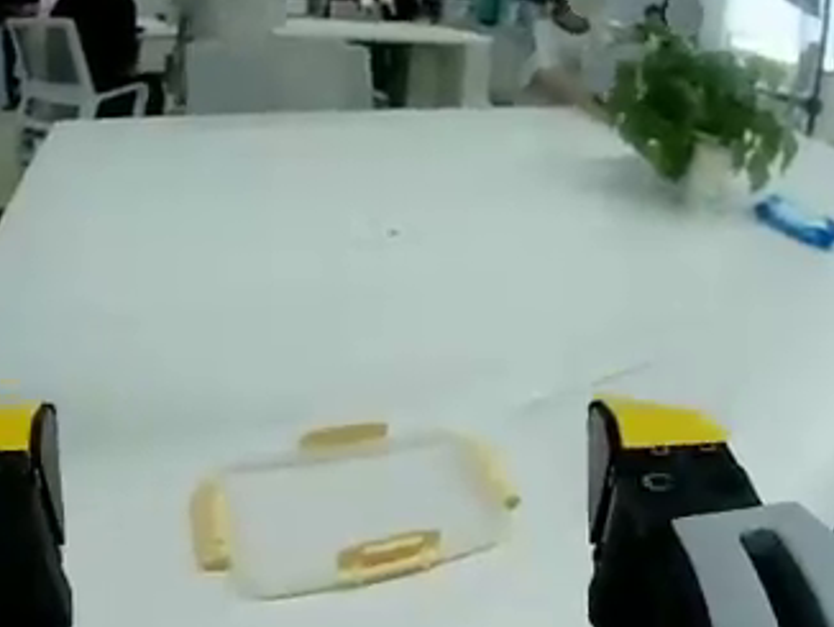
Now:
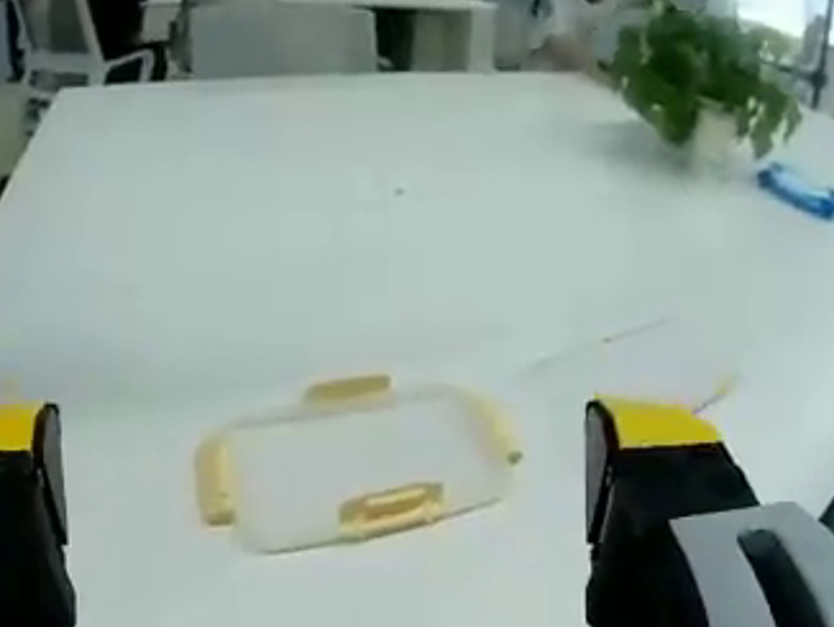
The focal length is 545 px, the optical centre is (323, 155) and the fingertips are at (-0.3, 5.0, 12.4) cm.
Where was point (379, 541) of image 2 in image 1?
[377, 587]
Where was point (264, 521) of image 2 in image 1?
[260, 567]
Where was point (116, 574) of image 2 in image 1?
[112, 614]
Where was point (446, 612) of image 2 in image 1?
out of view
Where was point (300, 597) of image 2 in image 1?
out of view
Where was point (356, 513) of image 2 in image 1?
[354, 560]
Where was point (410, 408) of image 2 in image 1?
[406, 454]
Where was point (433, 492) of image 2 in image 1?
[430, 539]
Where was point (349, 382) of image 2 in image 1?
[345, 430]
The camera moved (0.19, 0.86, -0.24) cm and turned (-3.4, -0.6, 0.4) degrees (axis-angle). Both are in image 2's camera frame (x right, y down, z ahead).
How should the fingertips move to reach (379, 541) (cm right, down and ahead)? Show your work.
Same point in image 1: (377, 587)
Lens distortion: too large to triangulate
Depth ≈ 25.0 cm
Right of the camera ≈ 3.2 cm
Down from the camera ≈ 21.8 cm
Offset = (right, down, depth) - fingertips = (3.2, 21.8, 25.0) - (-0.3, 5.0, 12.4) = (3.5, 16.8, 12.6) cm
Between the fingers? no
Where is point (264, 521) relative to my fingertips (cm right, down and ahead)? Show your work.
Same point in image 1: (260, 567)
Lens distortion: too large to triangulate
Depth ≈ 26.1 cm
Right of the camera ≈ -3.4 cm
Down from the camera ≈ 21.1 cm
Offset = (right, down, depth) - fingertips = (-3.4, 21.1, 26.1) - (-0.3, 5.0, 12.4) = (-3.1, 16.1, 13.7) cm
Between the fingers? no
